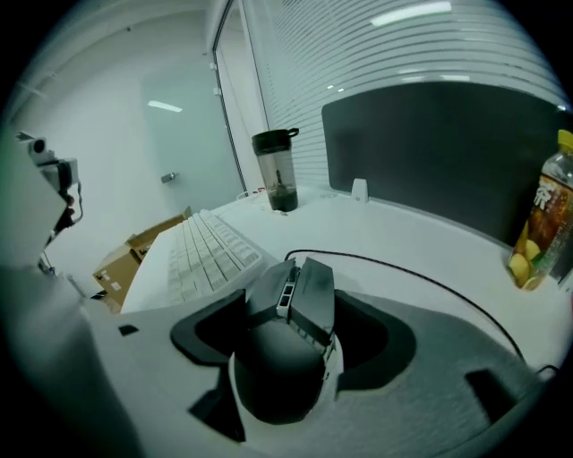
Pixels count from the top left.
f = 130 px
Between the spot at <234, 185> and the spot at <301, 199>, what's closest to the camera?
Answer:
the spot at <301, 199>
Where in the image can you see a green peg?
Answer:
no green peg in this image
Check whether the camera can see a computer mouse. Reply YES or NO.
Answer:
YES
